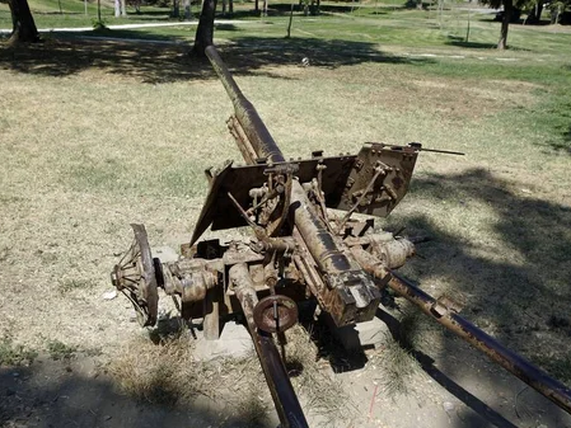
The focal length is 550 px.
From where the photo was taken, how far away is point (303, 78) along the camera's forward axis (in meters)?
18.9

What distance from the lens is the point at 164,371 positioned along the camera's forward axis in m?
4.48

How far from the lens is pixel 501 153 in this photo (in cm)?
1148

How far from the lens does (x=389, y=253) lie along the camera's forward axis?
4435 mm

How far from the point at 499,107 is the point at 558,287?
10796 mm

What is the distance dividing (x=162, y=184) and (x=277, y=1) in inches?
2745

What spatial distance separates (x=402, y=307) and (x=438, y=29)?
41.7m

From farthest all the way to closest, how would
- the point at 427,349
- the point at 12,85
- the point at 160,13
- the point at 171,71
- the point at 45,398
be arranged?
the point at 160,13
the point at 171,71
the point at 12,85
the point at 427,349
the point at 45,398

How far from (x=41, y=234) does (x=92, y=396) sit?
314 centimetres

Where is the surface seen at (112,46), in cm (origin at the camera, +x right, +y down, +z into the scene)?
(-741, -719, 2318)

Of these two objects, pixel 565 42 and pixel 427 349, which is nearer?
pixel 427 349

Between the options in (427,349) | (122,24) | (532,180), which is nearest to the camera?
(427,349)

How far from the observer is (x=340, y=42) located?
32039 mm

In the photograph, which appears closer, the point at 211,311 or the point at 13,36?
the point at 211,311

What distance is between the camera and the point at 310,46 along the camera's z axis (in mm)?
29026

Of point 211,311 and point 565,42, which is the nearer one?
point 211,311

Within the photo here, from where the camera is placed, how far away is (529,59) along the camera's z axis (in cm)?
2757

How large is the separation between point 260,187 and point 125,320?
2073 mm

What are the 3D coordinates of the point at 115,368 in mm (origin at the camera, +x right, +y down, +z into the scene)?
(-1426, 1298, 4527)

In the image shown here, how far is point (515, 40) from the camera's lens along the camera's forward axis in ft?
124

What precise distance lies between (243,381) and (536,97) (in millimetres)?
16302

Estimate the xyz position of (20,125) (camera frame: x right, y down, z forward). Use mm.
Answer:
(-5505, -1852, 11198)

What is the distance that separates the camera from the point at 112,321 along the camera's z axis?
17.1ft
